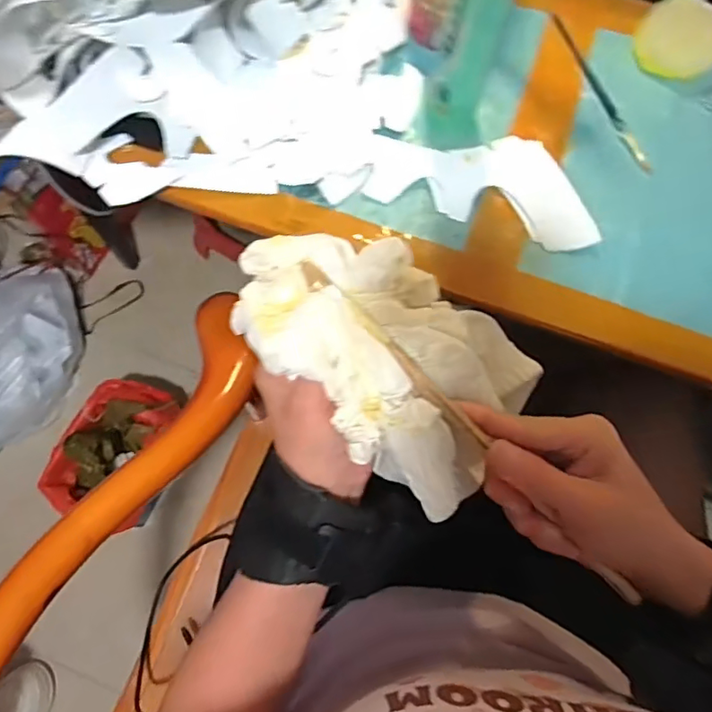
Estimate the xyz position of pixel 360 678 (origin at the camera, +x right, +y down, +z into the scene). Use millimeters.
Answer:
(2, 223, 385)

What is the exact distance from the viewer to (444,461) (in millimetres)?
318

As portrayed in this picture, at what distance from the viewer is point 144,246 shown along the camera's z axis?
4.009ft

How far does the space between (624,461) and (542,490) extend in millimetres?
47

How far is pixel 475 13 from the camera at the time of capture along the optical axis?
36.7 centimetres

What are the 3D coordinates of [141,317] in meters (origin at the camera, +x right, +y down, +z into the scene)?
(-0.470, -0.083, 1.184)

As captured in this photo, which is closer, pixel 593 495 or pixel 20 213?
pixel 593 495

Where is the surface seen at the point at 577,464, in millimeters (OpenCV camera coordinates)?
(119, 59, 315)

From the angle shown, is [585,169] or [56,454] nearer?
[585,169]

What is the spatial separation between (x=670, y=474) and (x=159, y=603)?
1.843 feet

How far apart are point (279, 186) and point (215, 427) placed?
0.654 ft

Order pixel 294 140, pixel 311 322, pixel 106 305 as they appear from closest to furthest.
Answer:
pixel 311 322, pixel 294 140, pixel 106 305

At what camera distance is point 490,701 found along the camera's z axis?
0.27 meters

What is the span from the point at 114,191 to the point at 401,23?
27.4 cm

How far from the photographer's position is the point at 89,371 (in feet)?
3.72

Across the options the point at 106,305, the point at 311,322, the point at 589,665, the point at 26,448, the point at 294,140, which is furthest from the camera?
the point at 106,305

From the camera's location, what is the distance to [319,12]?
470mm

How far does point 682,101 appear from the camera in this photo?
479 millimetres

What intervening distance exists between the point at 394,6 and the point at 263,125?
152mm

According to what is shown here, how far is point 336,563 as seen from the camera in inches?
13.43

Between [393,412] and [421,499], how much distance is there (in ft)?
0.20

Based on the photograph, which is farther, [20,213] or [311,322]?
[20,213]

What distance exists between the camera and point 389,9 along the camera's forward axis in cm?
47.2
